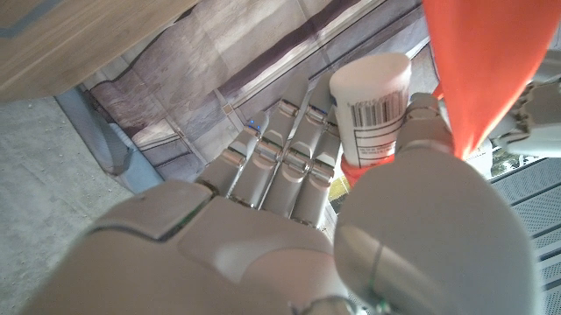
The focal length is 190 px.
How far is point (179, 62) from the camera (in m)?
0.52
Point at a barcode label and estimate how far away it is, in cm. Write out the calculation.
Position in the image: (374, 112)
Edges: (377, 99), (383, 122)
Size in the image = √((383 - 377)² + (122 - 99)²) = 24 px
Actual size ≈ 1.1 cm
Depth = focal length · actual size / size in the image = 190 · 1.1 / 24 = 8.7 cm
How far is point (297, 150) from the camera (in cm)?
11.2
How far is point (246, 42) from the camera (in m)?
0.51
